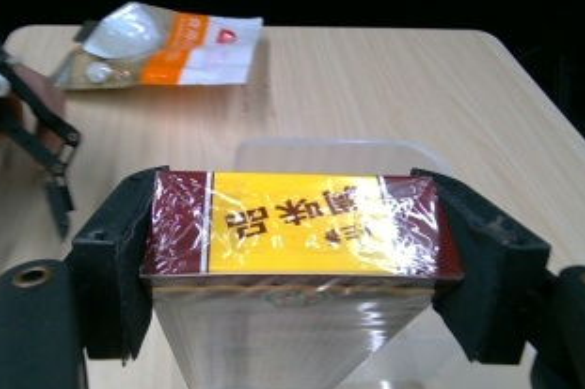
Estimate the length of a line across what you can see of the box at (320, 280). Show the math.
Physical span ~ 5.4 cm
Edges: (145, 280), (458, 280)
Apparent span = 458 - 145 = 313 px
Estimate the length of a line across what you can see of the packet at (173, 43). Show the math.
Physical span ~ 18.7 cm
Edges: (76, 47), (257, 40)
Apparent span = sqrt((257 - 76)**2 + (47 - 40)**2) = 181 px
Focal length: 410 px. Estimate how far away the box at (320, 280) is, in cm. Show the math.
Depth = focal length * physical span / apparent span = 410 * 5.4 / 313 = 7.1 cm
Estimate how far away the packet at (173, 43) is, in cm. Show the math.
Depth = focal length * physical span / apparent span = 410 * 18.7 / 181 = 42.4 cm
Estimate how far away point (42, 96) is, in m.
0.269
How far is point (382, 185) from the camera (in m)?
0.078
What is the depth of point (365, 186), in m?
0.078
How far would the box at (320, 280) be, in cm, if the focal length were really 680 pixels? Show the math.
Depth = focal length * physical span / apparent span = 680 * 5.4 / 313 = 11.7 cm
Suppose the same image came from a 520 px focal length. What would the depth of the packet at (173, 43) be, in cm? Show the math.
Depth = focal length * physical span / apparent span = 520 * 18.7 / 181 = 53.7 cm
